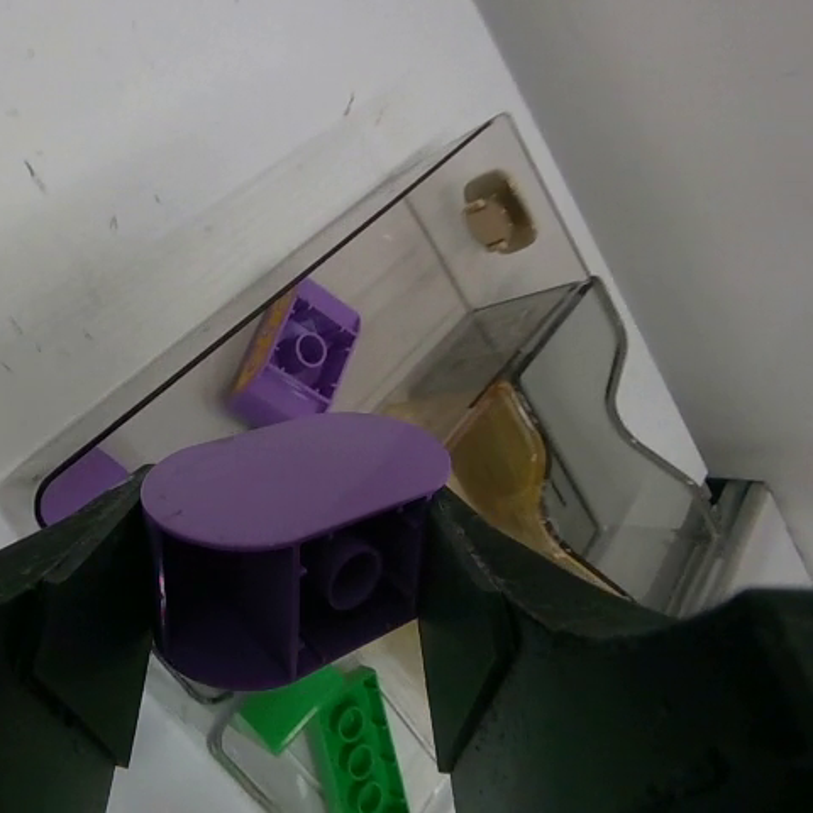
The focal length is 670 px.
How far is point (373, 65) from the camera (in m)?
0.310
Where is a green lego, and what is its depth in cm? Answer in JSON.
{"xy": [351, 741], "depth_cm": 25.4}
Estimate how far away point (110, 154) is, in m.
0.234
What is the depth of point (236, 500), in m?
0.119
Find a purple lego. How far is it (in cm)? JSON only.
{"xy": [287, 525], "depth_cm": 11.1}
